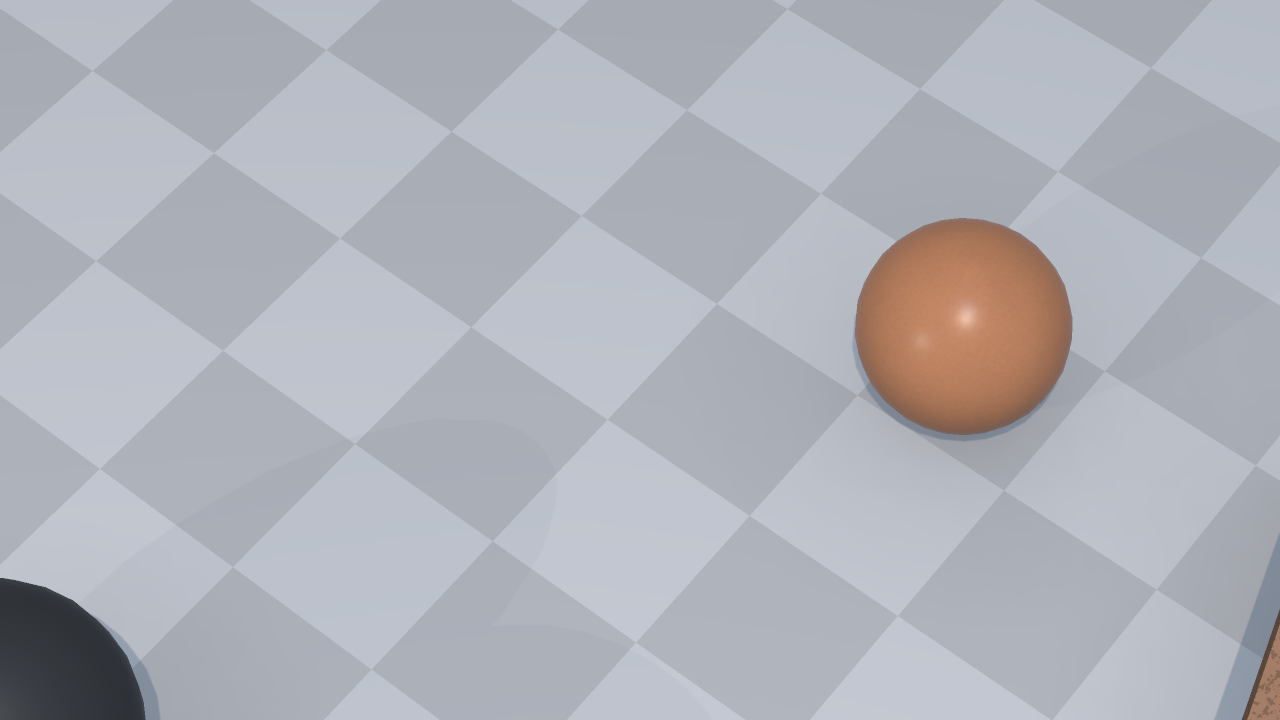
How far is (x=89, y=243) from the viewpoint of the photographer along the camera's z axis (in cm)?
63.5

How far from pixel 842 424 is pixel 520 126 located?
10.1 cm

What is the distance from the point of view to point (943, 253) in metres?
0.582

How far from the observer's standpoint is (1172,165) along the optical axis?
0.646 meters

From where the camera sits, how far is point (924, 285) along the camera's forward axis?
0.580 metres

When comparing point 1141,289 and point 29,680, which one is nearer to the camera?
point 29,680

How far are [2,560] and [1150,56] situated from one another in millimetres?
269

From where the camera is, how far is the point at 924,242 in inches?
23.09

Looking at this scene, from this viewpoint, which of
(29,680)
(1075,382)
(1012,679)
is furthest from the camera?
(1075,382)

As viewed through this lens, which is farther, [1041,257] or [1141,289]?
[1141,289]

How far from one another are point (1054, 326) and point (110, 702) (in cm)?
19.3

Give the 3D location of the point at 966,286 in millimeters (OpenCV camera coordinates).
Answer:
(62, -14, 577)

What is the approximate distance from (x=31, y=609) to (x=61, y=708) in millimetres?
20

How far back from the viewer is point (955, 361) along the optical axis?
22.73 inches

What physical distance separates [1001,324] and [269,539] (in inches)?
5.89

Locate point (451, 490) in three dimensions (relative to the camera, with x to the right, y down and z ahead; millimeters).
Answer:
(-38, 26, 602)

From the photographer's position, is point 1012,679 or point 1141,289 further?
point 1141,289

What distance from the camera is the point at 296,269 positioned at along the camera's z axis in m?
0.631

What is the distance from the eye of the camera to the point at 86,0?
2.202 feet

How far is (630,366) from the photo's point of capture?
2.027ft

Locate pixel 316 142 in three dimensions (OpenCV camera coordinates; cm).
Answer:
(-7.0, -4.7, 65.0)

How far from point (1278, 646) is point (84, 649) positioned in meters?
0.205

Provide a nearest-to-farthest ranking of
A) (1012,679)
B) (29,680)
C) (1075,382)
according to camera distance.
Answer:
(29,680), (1012,679), (1075,382)
